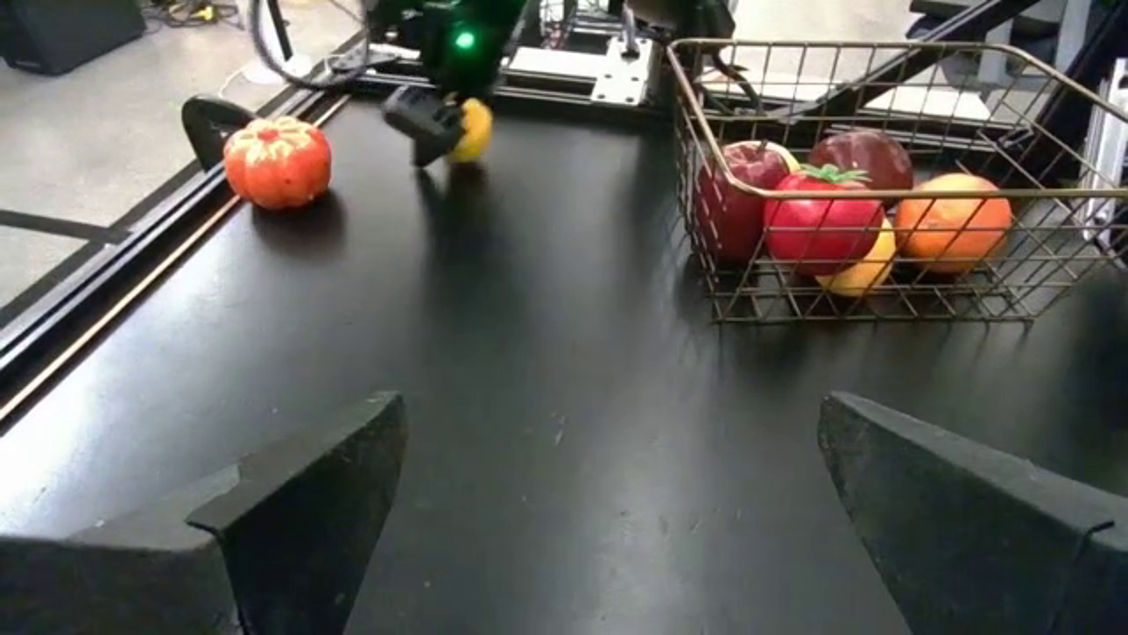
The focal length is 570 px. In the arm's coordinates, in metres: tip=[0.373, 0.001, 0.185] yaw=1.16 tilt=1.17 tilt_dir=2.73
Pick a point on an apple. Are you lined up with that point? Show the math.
Apple: pixel (762, 161)
Spot straight below the gripper: below the image
Gap right in the image ≈ 0.121 m
Gap up in the image ≈ 0.289 m
Image right, in the arm's axes = (cos(yaw), sin(yaw)) = (cos(1.16), sin(1.16)) = (0.399, 0.917)
Image up, in the arm's axes = (-sin(yaw), cos(yaw)) = (-0.917, 0.399)
Move = gap right * image right + gap up * image up = 0.121 * (0.399, 0.917) + 0.289 * (-0.917, 0.399) = (-0.217, 0.226) m
Goal = tip + move = (0.373, 0.001) + (-0.217, 0.226) = (0.156, 0.227) m
Distance to move = sqrt((-0.217)^2 + 0.226^2) = 0.313 m
Lined up (within 0.02 m)? 0.313 >= 0.02, so no
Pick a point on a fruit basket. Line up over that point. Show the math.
Fruit basket: pixel (906, 175)
Spot straight below the gripper: below the image
Gap right in the image ≈ 0.245 m
Gap up in the image ≈ 0.322 m
Image right, in the arm's axes = (cos(yaw), sin(yaw)) = (cos(1.16), sin(1.16)) = (0.399, 0.917)
Image up, in the arm's axes = (-sin(yaw), cos(yaw)) = (-0.917, 0.399)
Move = gap right * image right + gap up * image up = 0.245 * (0.399, 0.917) + 0.322 * (-0.917, 0.399) = (-0.198, 0.353) m
Goal = tip + move = (0.373, 0.001) + (-0.198, 0.353) = (0.175, 0.354) m
Distance to move = sqrt((-0.198)^2 + 0.353^2) = 0.405 m
Lined up before the move (within 0.02 m)? 0.405 >= 0.02, so no
